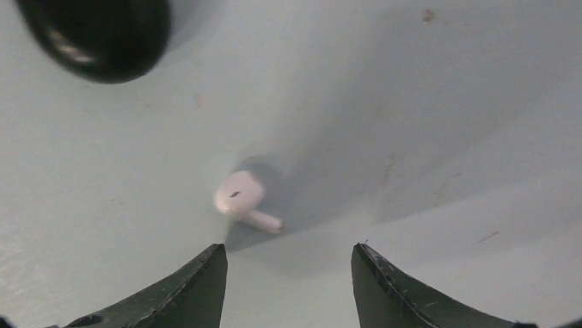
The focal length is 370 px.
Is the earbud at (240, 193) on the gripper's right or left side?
Left.
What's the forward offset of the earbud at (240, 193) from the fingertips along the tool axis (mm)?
~14 millimeters.
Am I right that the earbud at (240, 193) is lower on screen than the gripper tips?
No.
